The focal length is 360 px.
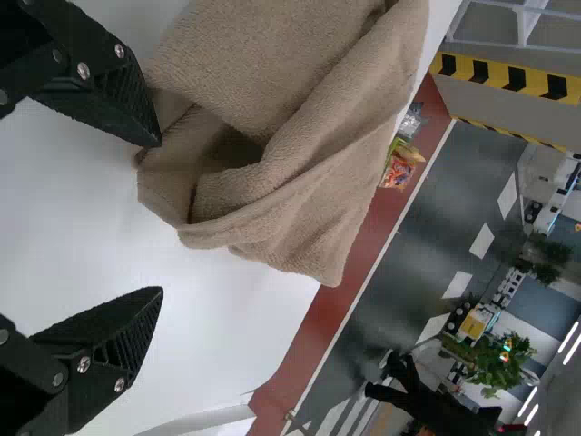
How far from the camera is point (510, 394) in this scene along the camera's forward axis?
1072.5cm

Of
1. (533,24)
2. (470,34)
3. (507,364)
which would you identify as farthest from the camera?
(507,364)

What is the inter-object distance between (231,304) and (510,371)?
9.309 meters

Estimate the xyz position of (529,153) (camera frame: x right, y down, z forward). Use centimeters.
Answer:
(384.8, -103.2, 580.2)

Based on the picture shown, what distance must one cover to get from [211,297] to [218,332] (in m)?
0.055

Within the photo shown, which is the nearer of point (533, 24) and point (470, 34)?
point (533, 24)

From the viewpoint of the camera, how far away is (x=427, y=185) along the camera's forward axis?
308.5 centimetres

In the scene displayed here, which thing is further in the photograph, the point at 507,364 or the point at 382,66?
the point at 507,364

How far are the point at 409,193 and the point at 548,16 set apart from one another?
138.4 centimetres

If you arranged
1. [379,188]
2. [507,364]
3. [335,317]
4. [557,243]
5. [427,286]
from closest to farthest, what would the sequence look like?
1. [379,188]
2. [335,317]
3. [427,286]
4. [507,364]
5. [557,243]

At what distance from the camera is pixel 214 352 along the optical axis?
395 millimetres

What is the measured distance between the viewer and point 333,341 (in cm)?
306.9

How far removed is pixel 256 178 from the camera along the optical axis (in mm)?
185

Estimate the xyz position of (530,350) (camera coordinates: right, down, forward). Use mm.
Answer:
(6029, 3442, 9047)

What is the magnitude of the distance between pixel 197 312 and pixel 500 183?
6002 millimetres

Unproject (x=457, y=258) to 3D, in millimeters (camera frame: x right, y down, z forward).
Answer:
(2517, 658, 5491)

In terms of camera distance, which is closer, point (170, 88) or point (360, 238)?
point (170, 88)

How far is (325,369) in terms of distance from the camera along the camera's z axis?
3.257 meters

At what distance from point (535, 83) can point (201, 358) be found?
2.105 meters

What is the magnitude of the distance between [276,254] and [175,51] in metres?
0.135

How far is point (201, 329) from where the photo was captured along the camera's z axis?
360mm

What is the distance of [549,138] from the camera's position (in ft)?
7.376

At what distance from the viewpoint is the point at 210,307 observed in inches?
13.97
